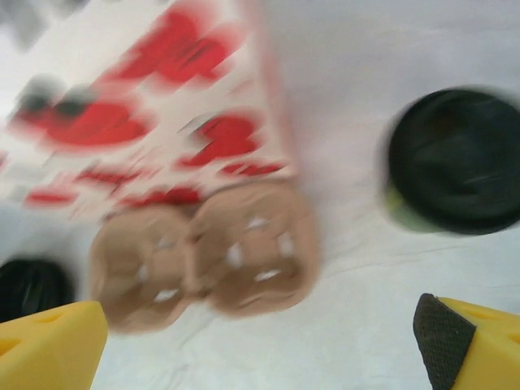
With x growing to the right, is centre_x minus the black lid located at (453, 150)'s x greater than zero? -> No
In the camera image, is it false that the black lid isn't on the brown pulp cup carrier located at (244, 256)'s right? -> Yes
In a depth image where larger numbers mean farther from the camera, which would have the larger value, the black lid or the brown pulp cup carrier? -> The brown pulp cup carrier
